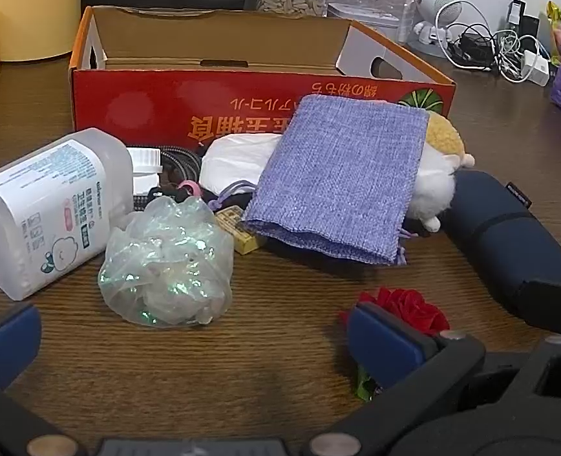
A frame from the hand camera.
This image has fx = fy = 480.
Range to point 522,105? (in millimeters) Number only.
644
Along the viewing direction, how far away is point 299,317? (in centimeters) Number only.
25.0
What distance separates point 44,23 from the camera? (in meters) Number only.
0.470
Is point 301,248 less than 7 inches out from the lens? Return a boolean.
false
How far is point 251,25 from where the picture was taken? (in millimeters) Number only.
526
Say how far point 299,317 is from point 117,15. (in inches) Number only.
15.8
